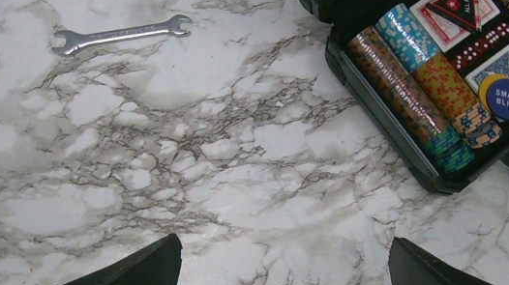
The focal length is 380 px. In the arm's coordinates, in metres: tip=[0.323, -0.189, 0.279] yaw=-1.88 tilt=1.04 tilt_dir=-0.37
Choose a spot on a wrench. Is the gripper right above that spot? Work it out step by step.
Wrench: at (119, 36)
Spot straight below the gripper: (268, 257)
Error right in the picture ≈ -0.169 m
Error up in the picture ≈ 0.243 m
Picture right, in the arm's axes = (cos(yaw), sin(yaw)) = (cos(-1.88), sin(-1.88)) = (-0.304, -0.953)
Picture up, in the arm's axes = (-sin(yaw), cos(yaw)) = (0.953, -0.304)
Move = error right × picture right + error up × picture up = -0.169 × (-0.304, -0.953) + 0.243 × (0.953, -0.304) = (0.283, 0.087) m
Goal = tip + move = (0.323, -0.189) + (0.283, 0.087) = (0.606, -0.102) m
Length of the move = √(0.283² + 0.087²) = 0.296 m
Lined up (within 0.02 m)? 0.296 ≥ 0.02, so no
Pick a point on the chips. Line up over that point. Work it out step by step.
Chips: at (414, 94)
Spot straight below the gripper: (268, 257)
Error right in the picture ≈ 0.148 m
Error up in the picture ≈ 0.167 m
Picture right, in the arm's axes = (cos(yaw), sin(yaw)) = (cos(-1.88), sin(-1.88)) = (-0.304, -0.953)
Picture up, in the arm's axes = (-sin(yaw), cos(yaw)) = (0.953, -0.304)
Move = error right × picture right + error up × picture up = 0.148 × (-0.304, -0.953) + 0.167 × (0.953, -0.304) = (0.114, -0.192) m
Goal = tip + move = (0.323, -0.189) + (0.114, -0.192) = (0.437, -0.381) m
Length of the move = √(0.114² + (-0.192)²) = 0.223 m
Lined up before moving (within 0.02 m)? 0.223 ≥ 0.02, so no
